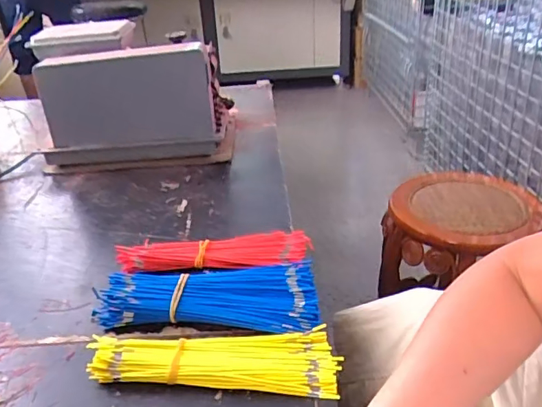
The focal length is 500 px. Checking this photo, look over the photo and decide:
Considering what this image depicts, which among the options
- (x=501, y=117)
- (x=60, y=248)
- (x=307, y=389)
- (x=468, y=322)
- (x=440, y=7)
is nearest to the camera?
(x=468, y=322)

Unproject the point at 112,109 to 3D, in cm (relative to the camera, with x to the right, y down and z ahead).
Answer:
(-27.9, -16.5, 88.4)

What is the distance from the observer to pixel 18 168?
0.950 meters

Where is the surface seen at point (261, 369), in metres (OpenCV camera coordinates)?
(-0.009, 0.159, 0.479)

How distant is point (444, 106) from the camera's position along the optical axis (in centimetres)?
153.3

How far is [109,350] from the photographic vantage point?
0.498m

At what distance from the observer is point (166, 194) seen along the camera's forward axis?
2.725 ft

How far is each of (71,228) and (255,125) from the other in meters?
0.472

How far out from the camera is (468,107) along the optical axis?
4.518ft

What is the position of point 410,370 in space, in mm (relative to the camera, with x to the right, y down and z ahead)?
(95, 113, 341)

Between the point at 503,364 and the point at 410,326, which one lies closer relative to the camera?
the point at 503,364

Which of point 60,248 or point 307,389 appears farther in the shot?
point 60,248

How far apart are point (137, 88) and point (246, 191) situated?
0.886 ft

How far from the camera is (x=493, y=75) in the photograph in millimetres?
1229

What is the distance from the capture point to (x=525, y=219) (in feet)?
3.311

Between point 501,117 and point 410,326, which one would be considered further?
point 501,117

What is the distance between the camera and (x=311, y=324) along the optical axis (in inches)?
20.92

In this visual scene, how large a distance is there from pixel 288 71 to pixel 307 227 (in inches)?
56.45

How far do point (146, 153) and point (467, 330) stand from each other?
2.273ft

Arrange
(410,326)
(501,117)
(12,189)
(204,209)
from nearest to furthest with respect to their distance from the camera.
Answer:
(410,326), (204,209), (12,189), (501,117)

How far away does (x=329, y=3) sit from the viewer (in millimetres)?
2575

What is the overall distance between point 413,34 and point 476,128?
101.2 cm

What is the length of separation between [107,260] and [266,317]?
25.7 cm
